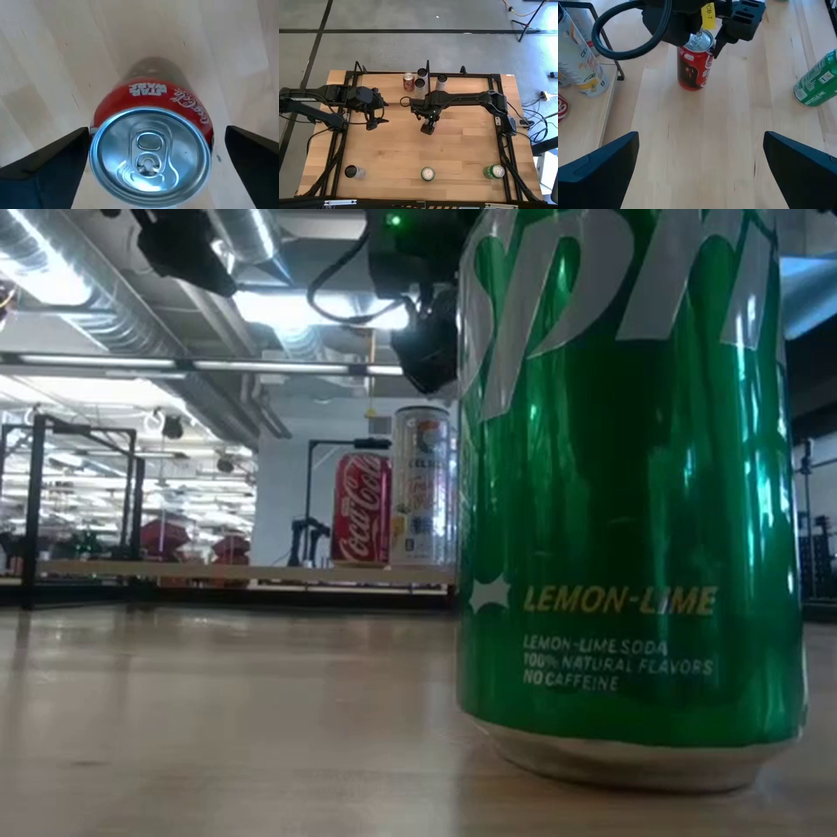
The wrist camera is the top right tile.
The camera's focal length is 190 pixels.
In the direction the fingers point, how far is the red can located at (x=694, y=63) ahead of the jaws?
22.8 cm.
